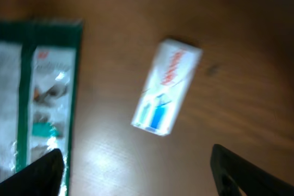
* **fingertips → the box at pixel (167, 94):** 158 mm.
